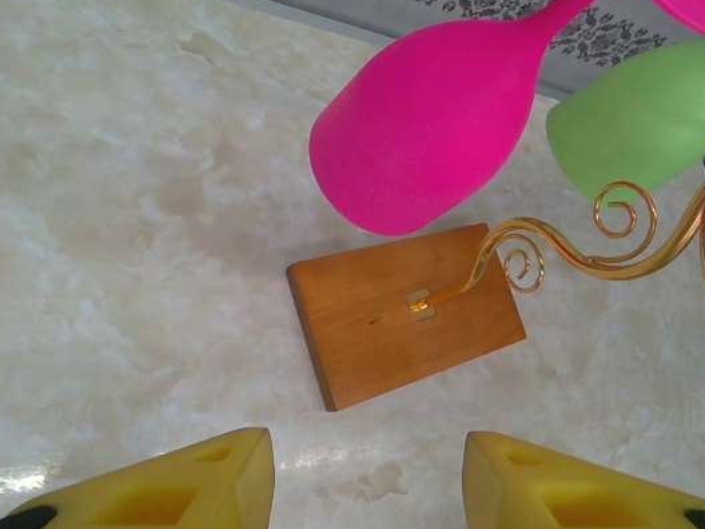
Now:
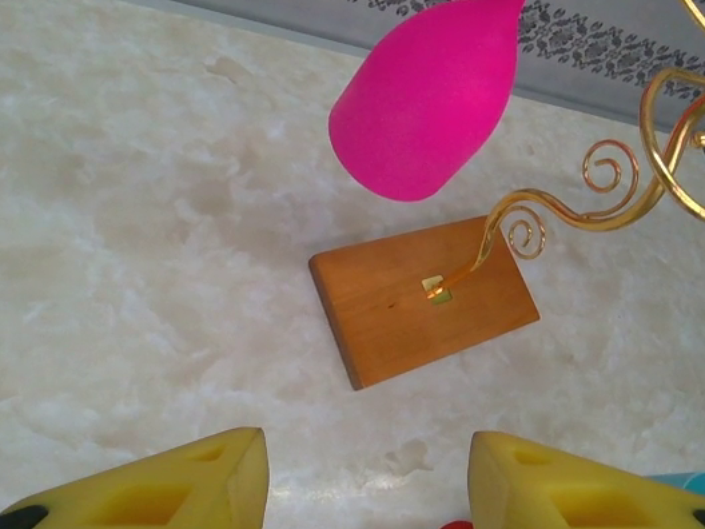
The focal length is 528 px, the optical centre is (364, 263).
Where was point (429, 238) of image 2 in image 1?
[416, 246]
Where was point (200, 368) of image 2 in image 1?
[163, 387]
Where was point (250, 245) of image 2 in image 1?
[222, 250]
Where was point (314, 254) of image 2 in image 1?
[292, 262]
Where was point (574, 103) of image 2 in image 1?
hidden
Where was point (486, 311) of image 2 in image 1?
[471, 326]
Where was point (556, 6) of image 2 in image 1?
out of view
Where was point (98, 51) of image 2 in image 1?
[54, 20]
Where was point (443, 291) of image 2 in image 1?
[429, 307]
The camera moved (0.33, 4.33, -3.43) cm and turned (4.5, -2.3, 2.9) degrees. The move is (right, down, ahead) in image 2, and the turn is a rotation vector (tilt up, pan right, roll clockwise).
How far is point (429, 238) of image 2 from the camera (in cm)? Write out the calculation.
In image 1: (416, 246)
Lens distortion: small
Without the rotation = (416, 246) rotated by (-4.5, 2.3, -2.9) degrees = (438, 284)
Parallax in y = 284 − 238 = 46 px
Pixels from centre = 284 − 263 = 21 px
Depth = (focal length × move down − pixels from centre × move ahead) ÷ parallax = (528 × 4.33 − 21 × (-3.43)) ÷ 46 = (2286.24 − (-72.03)) ÷ 46 = 2358.27 ÷ 46 = 51.3 cm
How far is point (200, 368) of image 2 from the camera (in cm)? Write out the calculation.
In image 1: (163, 387)
Lens distortion: small
Without the rotation = (163, 387) rotated by (-4.5, 2.3, -2.9) degrees = (190, 439)
Parallax in y = 439 − 368 = 71 px
Pixels from centre = 439 − 263 = 176 px
Depth = (focal length × move down − pixels from centre × move ahead) ÷ parallax = (528 × 4.33 − 176 × (-3.43)) ÷ 71 = (2286.24 − (-603.68)) ÷ 71 = 2889.92 ÷ 71 = 40.7 cm
